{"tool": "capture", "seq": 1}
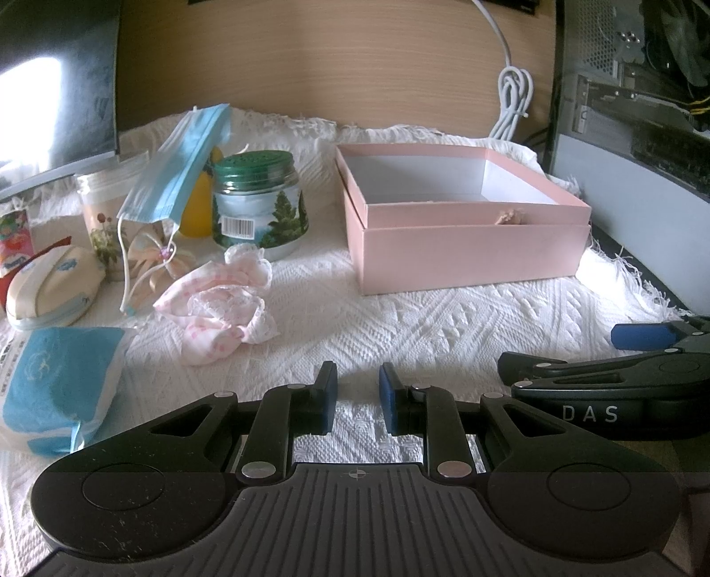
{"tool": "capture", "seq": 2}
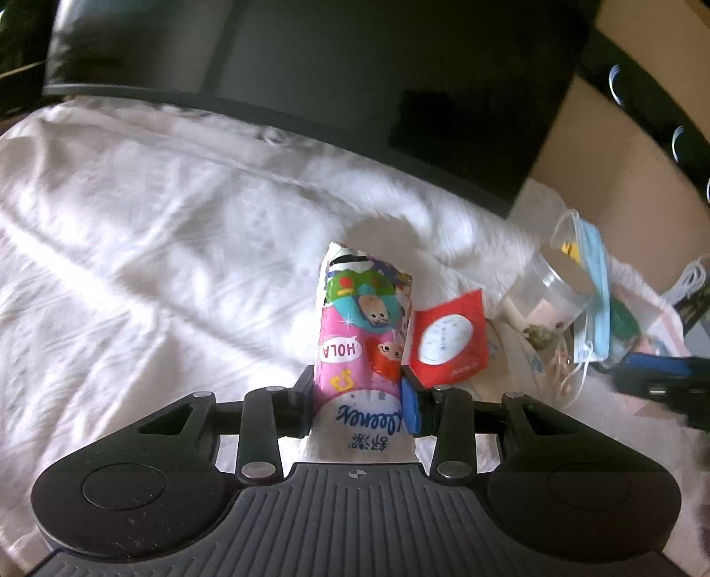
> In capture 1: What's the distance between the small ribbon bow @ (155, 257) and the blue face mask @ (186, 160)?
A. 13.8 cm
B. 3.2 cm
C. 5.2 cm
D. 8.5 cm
D
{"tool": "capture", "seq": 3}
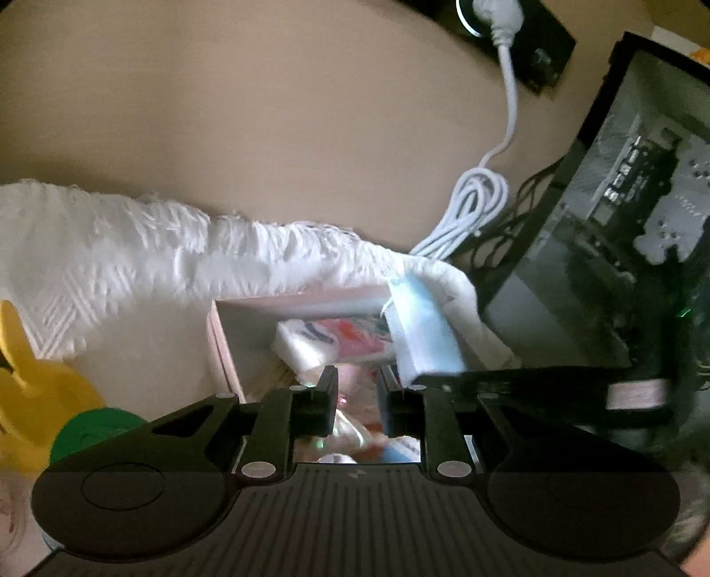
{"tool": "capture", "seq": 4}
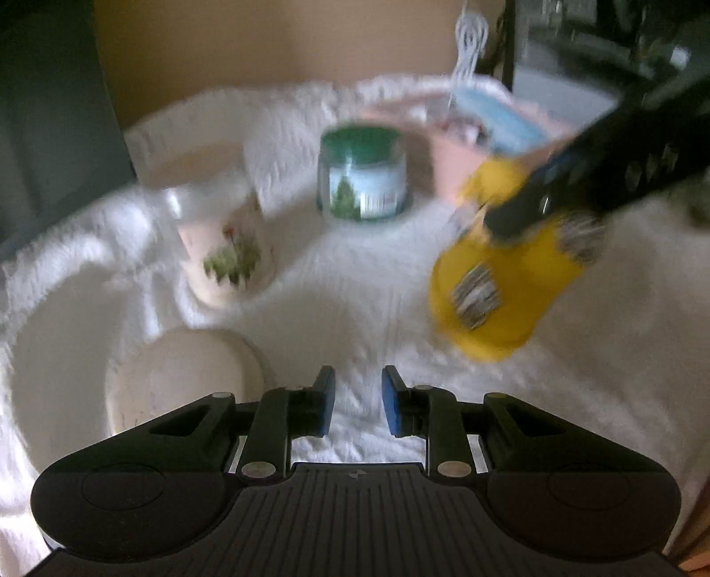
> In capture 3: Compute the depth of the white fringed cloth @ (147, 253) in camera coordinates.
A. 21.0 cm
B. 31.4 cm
A
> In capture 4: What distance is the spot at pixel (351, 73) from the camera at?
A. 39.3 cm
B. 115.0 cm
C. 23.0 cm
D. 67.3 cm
A
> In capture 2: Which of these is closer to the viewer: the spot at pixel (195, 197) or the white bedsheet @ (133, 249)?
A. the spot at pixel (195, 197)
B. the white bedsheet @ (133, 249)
B
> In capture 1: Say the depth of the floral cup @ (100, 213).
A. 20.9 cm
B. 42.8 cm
A
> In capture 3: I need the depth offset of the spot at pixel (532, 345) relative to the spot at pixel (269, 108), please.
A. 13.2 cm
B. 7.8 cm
B
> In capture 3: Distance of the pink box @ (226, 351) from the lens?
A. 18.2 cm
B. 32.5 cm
A
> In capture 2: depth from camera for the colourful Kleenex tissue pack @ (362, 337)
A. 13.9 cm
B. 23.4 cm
A
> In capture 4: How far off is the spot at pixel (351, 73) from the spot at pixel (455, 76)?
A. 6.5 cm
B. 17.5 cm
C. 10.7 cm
B
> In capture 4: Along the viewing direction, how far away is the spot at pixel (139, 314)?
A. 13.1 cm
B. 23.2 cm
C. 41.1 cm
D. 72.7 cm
B
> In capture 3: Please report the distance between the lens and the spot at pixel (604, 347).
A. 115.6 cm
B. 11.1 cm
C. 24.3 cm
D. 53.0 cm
C
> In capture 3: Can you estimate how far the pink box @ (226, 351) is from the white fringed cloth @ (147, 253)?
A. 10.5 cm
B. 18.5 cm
A
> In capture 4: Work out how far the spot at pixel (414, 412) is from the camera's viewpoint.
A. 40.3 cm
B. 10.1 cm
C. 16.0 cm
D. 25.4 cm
B
